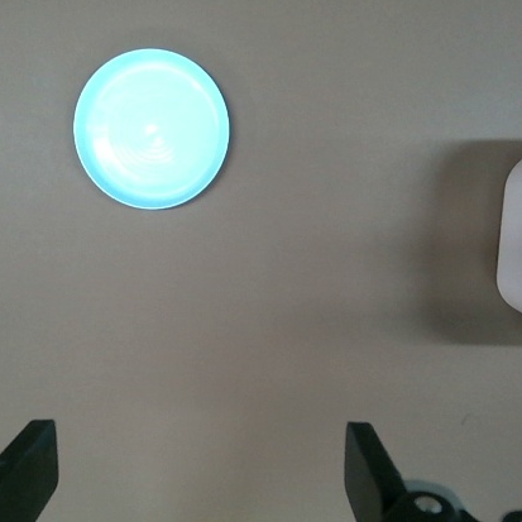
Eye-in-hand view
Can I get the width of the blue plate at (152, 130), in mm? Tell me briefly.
185mm wide.
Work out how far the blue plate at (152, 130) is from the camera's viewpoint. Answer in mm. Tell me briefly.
588mm from the camera.
